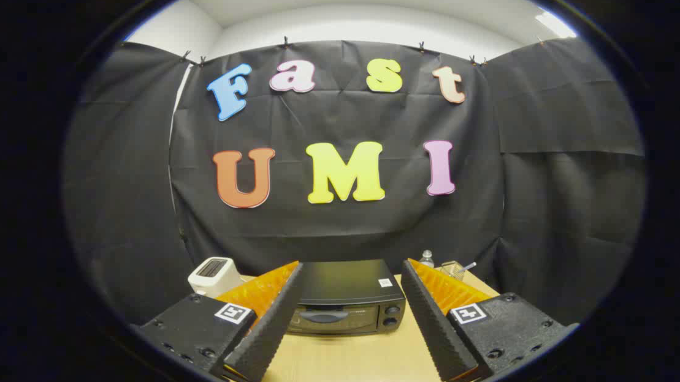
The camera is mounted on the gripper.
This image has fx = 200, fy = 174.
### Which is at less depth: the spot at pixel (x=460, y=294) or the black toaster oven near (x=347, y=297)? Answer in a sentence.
Comparing the spot at pixel (x=460, y=294) with the black toaster oven near (x=347, y=297), the nearer to the camera is the spot at pixel (x=460, y=294).

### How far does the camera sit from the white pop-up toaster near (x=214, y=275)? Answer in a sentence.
Relative to the camera, the white pop-up toaster near (x=214, y=275) sits at a depth of 496 millimeters.

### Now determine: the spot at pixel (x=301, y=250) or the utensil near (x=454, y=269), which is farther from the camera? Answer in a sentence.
In this photo, of the spot at pixel (x=301, y=250) and the utensil near (x=454, y=269), the more distant one is the spot at pixel (x=301, y=250).

